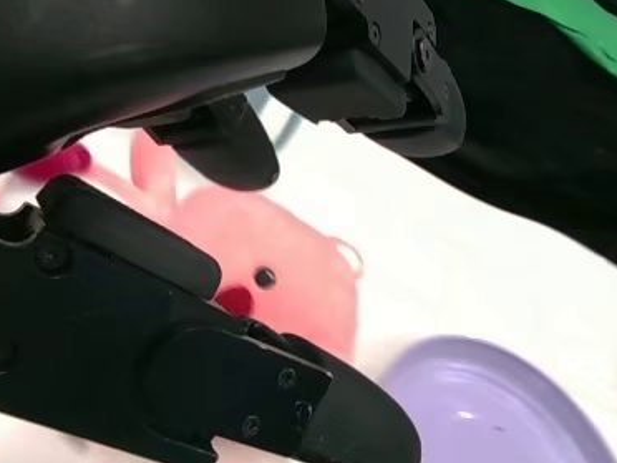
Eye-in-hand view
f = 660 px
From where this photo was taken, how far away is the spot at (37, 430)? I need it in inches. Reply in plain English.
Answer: In this image, the depth of the spot at (37, 430) is roughly 11.8 inches.
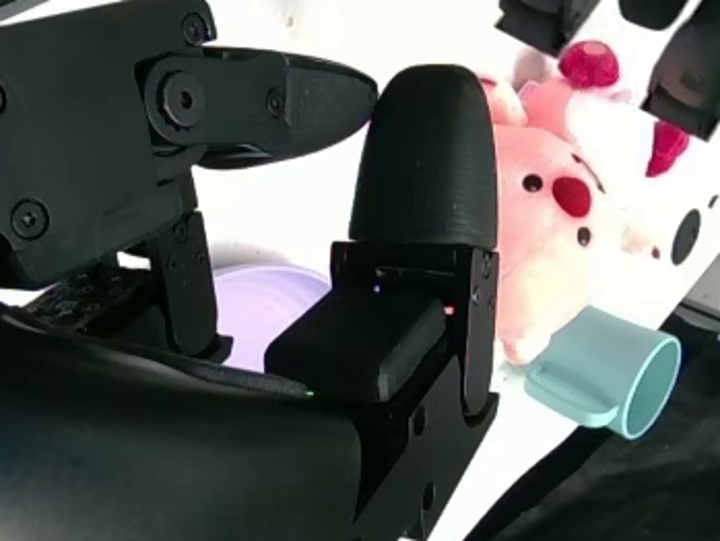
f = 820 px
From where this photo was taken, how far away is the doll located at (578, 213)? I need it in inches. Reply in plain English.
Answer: In this image, the depth of the doll located at (578, 213) is roughly 16.8 inches.
